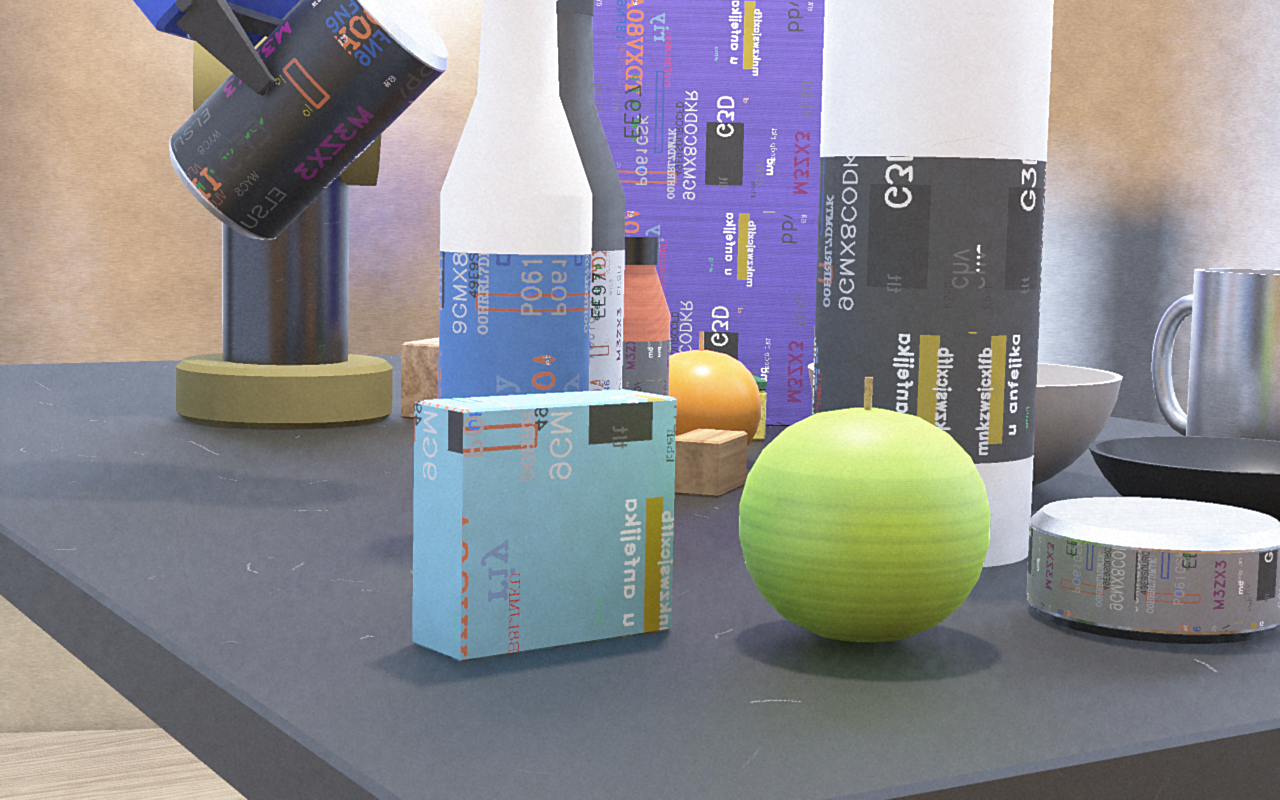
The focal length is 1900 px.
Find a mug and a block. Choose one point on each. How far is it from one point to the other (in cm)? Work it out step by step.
Mug: pixel (1225, 356), depth ≈ 90.8 cm
Block: pixel (710, 462), depth ≈ 87.9 cm
Difference in the image plane ≈ 25.3 cm
Depth difference = 90.8 - 87.9 = 2.9 cm
Distance = √(difference in the image plane² + depth difference²) = √(25.3² + 2.9²) = 25.5 cm
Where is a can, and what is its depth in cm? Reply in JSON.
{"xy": [1155, 569], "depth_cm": 59.9}
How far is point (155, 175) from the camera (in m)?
3.19
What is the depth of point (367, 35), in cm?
82.3
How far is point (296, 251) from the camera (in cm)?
111.3
